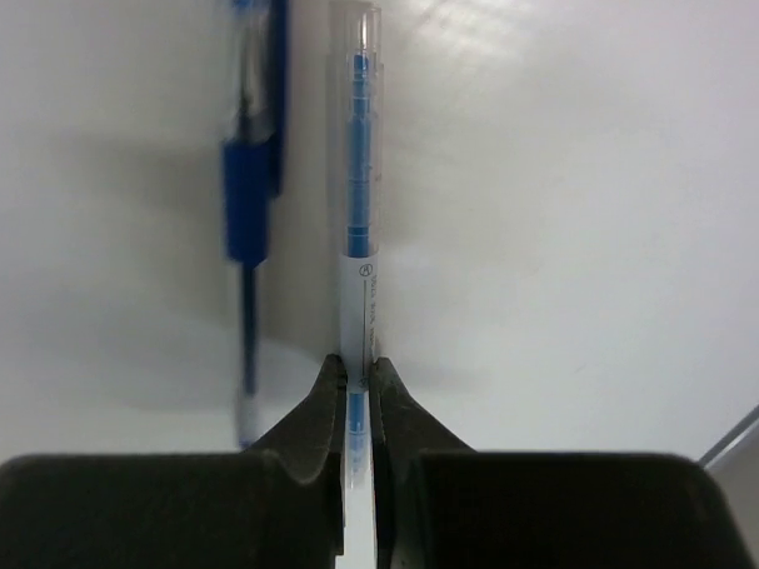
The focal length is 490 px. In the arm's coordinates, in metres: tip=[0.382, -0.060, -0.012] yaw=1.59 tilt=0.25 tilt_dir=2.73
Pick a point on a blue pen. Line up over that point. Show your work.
Blue pen: at (256, 9)
Spot straight below the gripper: (356, 357)
Gap right in the image ≈ -0.017 m
Gap up in the image ≈ 0.094 m
Image right, in the arm's axes = (cos(yaw), sin(yaw)) = (cos(1.59), sin(1.59)) = (-0.019, 1.000)
Image up, in the arm's axes = (-sin(yaw), cos(yaw)) = (-1.000, -0.019)
Move = gap right × image right + gap up × image up = -0.017 × (-0.019, 1.000) + 0.094 × (-1.000, -0.019) = (-0.094, -0.019) m
Goal = tip + move = (0.382, -0.060) + (-0.094, -0.019) = (0.288, -0.079) m
Length of the move = √((-0.094)² + (-0.019)²) = 0.096 m
Already lined up (within 0.02 m)? 0.096 ≥ 0.02, so no
